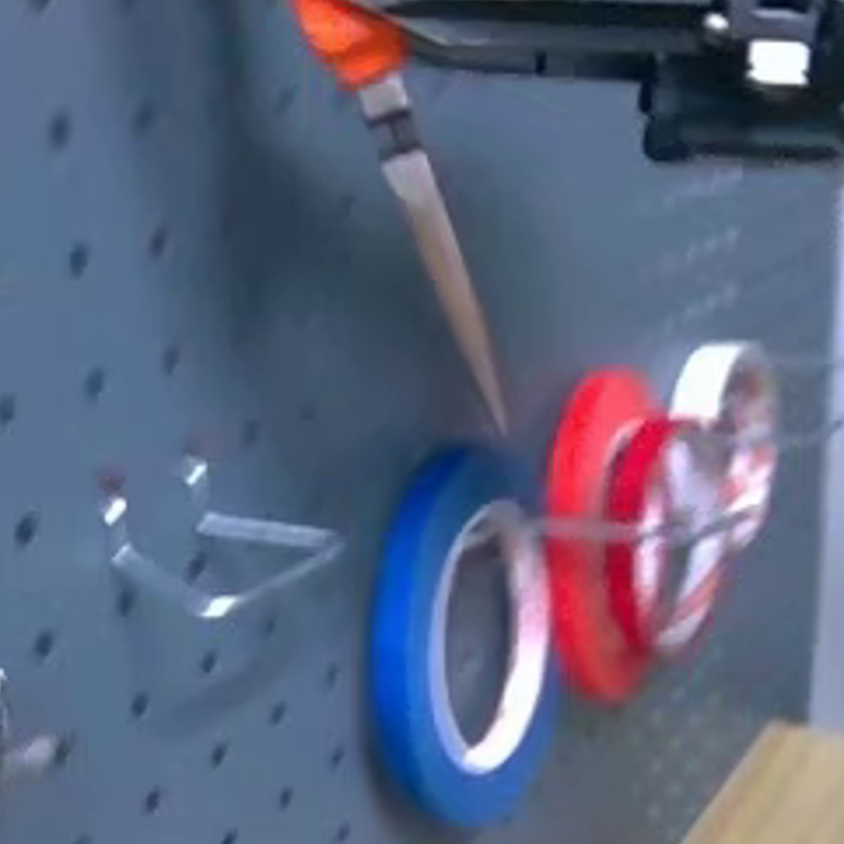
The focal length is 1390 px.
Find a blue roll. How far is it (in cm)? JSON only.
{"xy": [464, 502], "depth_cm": 37.9}
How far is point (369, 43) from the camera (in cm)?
23.5
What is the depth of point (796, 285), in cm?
62.2
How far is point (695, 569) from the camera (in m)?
0.488
